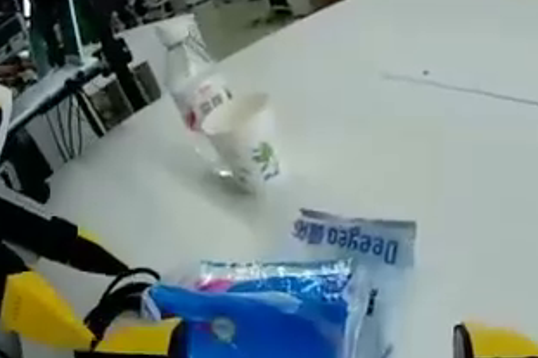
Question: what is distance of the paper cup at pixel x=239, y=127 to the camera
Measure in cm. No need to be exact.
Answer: ~31 centimeters

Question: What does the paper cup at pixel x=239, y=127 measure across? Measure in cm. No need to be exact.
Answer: ~6 centimeters

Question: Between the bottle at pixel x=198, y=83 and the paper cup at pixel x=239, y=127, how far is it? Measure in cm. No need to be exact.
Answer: ~7 centimeters

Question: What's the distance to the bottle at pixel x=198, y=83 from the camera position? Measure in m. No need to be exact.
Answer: ~0.34 meters

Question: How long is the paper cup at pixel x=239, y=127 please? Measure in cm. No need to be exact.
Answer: ~9 centimeters

